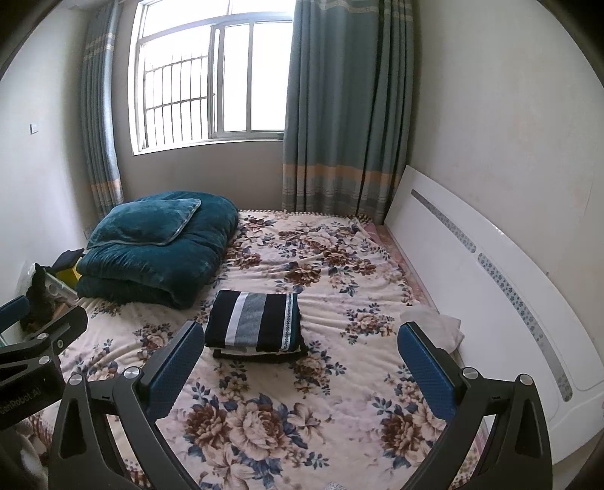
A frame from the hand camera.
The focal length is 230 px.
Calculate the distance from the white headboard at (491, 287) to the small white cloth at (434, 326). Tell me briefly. Around 11.3 inches.
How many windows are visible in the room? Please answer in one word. One
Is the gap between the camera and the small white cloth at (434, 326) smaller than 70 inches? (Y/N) Y.
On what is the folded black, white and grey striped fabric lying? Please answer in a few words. On the floral bedspread
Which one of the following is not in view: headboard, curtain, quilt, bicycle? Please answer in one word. Bicycle
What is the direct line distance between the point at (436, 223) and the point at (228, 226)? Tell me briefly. About 44.5 inches, straight-line.
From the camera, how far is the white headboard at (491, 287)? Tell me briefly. 26.9 inches from the camera.
